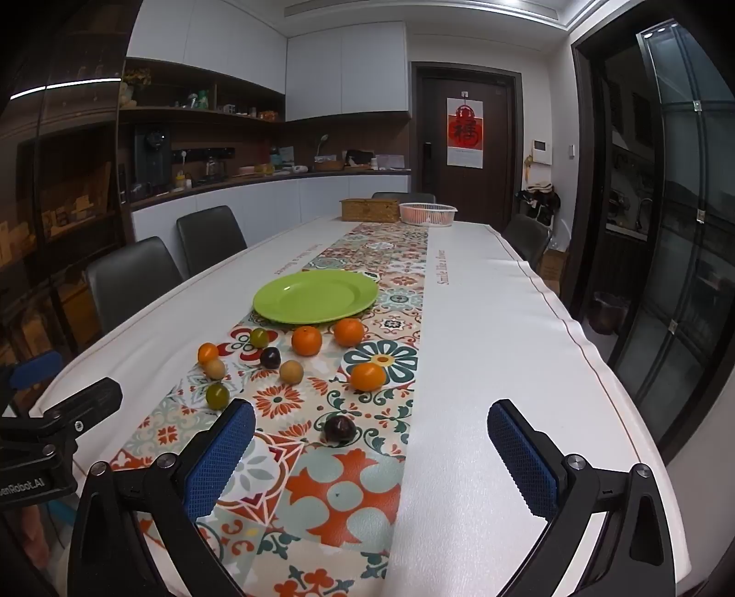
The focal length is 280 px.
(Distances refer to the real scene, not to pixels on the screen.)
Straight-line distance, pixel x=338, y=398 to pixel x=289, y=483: eleven centimetres.
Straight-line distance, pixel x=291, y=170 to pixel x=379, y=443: two hundred forty-nine centimetres.
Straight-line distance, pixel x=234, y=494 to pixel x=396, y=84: two hundred forty centimetres.
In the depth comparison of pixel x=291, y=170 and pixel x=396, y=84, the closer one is pixel x=396, y=84.
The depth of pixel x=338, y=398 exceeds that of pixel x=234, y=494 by eleven centimetres.
